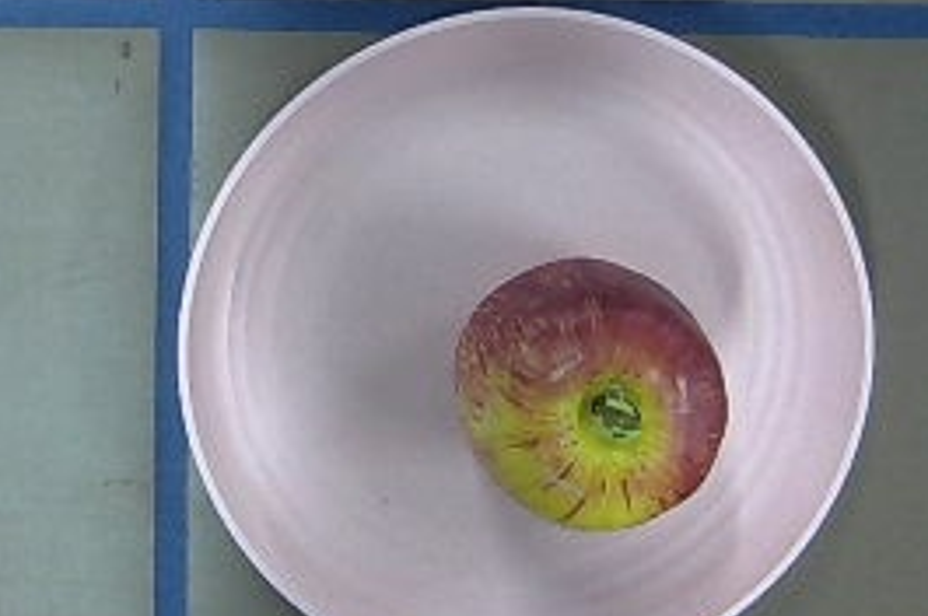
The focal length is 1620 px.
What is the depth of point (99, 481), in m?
0.496
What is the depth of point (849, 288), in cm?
46.5
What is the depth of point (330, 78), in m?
0.455
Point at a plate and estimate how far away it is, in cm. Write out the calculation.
Location: (320, 309)
Endpoints: (180, 348), (873, 348)
Size in the image = 873 - 180 = 693 px
True size: about 19.9 cm
Depth = focal length * true size / size in the image = 1620 * 19.9 / 693 = 46.5 cm
